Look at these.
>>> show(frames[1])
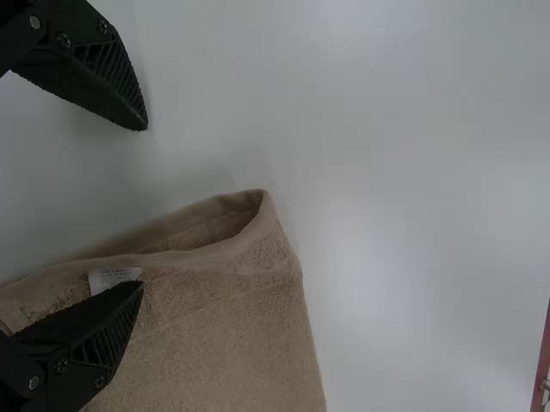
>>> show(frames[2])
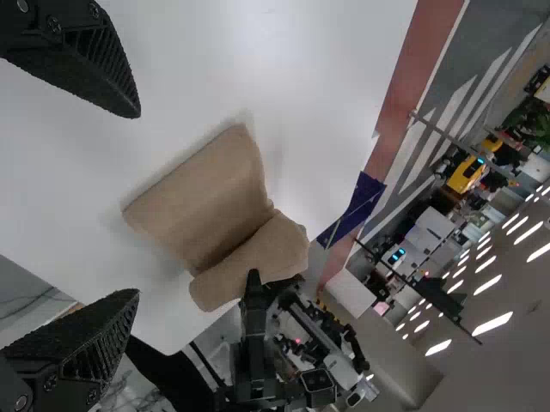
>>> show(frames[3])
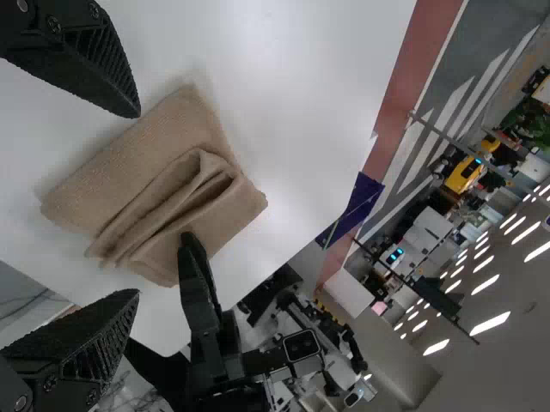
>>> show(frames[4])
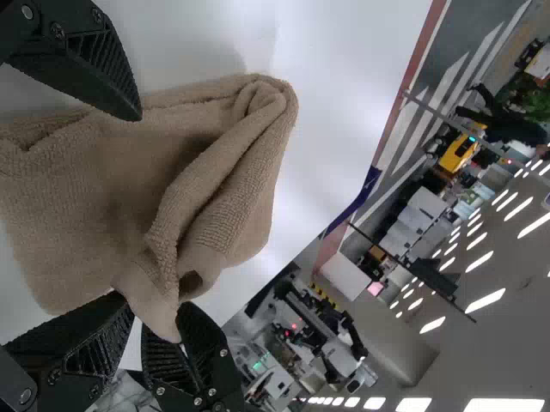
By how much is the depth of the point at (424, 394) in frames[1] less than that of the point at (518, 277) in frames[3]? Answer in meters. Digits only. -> 5.767
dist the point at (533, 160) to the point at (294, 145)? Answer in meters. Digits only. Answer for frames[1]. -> 0.308
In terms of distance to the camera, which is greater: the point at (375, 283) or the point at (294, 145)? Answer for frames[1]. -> point at (375, 283)
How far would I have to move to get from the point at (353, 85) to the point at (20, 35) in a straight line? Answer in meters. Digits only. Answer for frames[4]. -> 0.376
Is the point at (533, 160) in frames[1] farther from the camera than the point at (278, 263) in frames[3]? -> no
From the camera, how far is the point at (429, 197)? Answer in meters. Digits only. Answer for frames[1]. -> 0.309
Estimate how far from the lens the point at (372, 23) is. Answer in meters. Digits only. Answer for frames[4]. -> 0.357
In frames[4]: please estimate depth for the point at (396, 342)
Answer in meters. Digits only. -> 6.237
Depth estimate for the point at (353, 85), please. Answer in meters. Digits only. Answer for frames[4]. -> 0.421
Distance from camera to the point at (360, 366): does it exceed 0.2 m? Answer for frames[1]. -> yes
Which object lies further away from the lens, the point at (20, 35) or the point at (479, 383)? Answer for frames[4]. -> point at (479, 383)
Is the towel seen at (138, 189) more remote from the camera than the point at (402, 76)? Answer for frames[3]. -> no
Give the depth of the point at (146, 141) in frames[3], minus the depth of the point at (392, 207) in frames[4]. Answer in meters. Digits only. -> -8.120
